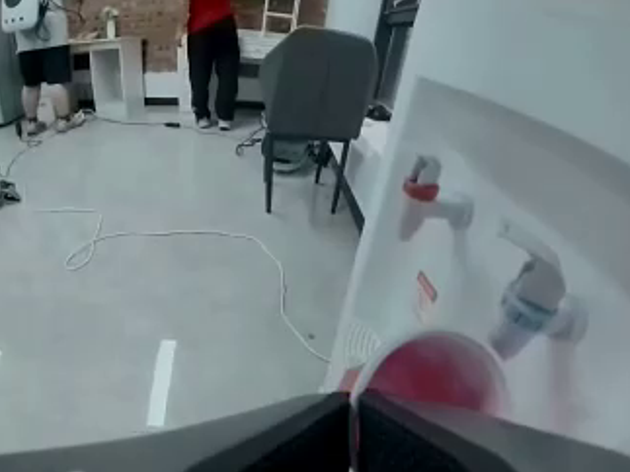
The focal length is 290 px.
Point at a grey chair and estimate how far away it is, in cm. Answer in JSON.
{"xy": [318, 100], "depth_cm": 100.5}
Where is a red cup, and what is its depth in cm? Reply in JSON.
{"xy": [439, 377], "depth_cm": 12.1}
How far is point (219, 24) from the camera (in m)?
1.794
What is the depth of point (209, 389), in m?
0.673
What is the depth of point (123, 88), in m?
2.064
